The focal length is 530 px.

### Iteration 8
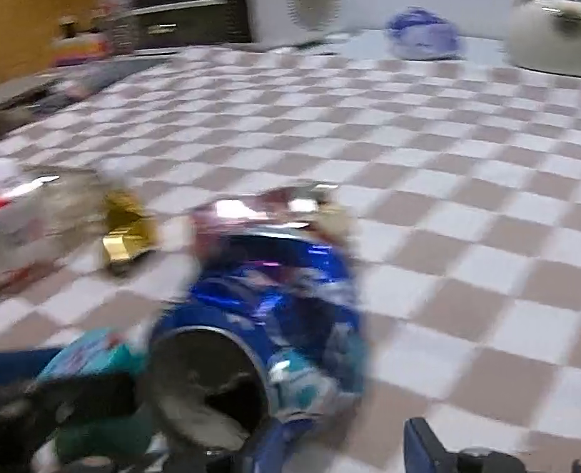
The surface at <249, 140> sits 495 mm from the camera.
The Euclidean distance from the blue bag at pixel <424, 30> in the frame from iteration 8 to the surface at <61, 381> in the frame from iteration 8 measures 712 mm.

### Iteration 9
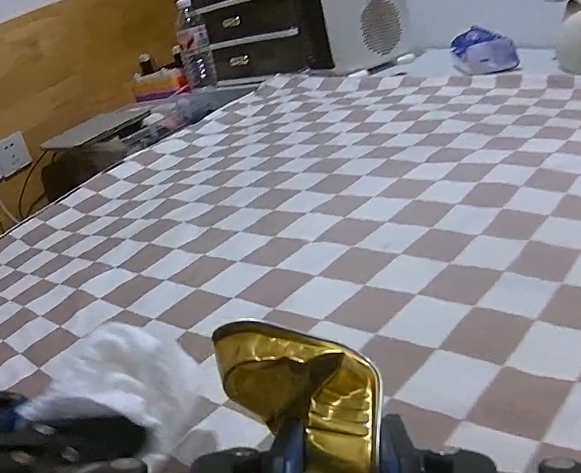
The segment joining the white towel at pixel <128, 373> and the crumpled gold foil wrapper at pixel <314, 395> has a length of 103 mm.
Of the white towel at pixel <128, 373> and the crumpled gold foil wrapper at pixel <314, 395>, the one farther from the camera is the white towel.
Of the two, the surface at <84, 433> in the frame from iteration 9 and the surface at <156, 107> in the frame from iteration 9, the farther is the surface at <156, 107> in the frame from iteration 9.
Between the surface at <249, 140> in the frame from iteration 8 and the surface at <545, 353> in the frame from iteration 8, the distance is 349 mm.
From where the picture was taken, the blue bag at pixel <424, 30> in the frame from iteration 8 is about 718 mm away.
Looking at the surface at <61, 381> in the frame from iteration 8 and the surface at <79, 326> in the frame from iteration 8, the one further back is the surface at <79, 326> in the frame from iteration 8.
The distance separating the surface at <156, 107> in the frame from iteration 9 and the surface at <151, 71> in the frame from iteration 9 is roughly 293 mm.
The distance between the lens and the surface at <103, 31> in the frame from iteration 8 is 1069 mm.
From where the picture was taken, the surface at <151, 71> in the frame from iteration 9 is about 1406 mm away.
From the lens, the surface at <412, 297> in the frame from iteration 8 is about 264 mm away.
